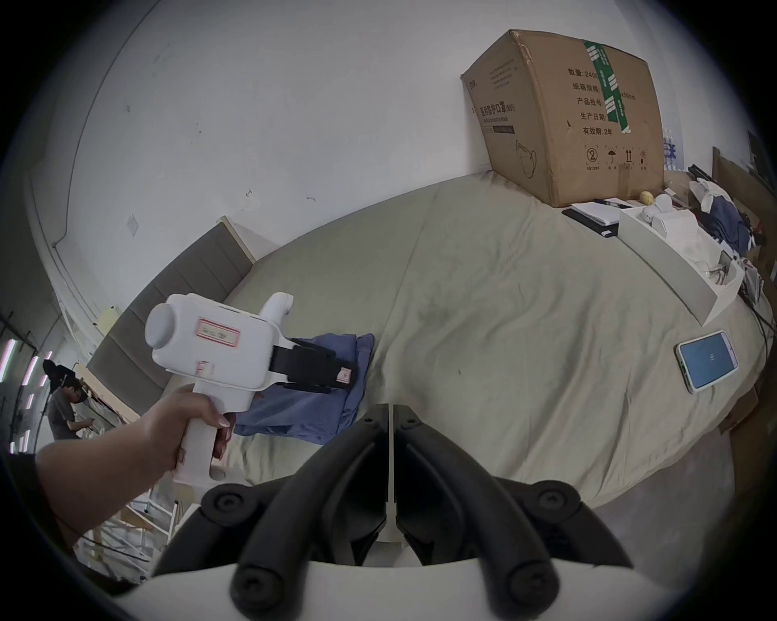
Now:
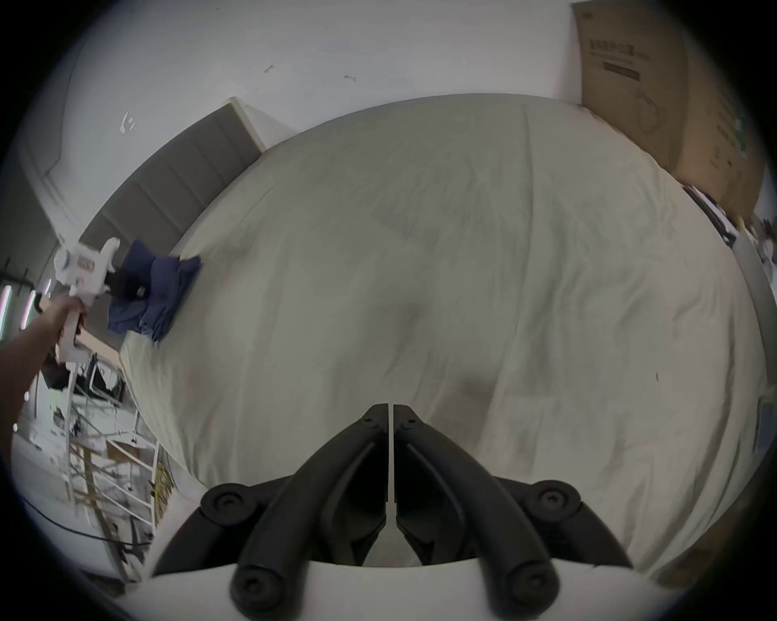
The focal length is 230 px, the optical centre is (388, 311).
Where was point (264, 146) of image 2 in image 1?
[254, 258]
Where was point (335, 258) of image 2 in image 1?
hidden
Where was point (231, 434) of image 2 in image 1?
[250, 438]
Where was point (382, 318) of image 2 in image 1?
hidden
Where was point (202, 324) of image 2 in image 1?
hidden
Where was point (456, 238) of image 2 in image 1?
[352, 329]
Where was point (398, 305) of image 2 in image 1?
hidden
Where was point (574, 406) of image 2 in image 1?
[394, 394]
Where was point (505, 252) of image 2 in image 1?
[372, 331]
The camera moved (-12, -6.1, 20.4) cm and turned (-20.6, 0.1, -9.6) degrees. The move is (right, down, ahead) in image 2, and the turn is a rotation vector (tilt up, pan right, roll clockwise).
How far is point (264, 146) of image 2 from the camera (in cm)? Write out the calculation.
Same point in image 1: (254, 258)
Lens distortion: too large to triangulate
Depth ≈ 90.8 cm
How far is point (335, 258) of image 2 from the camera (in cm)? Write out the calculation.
Same point in image 1: hidden, so can't triangulate
Depth ≈ 22.9 cm
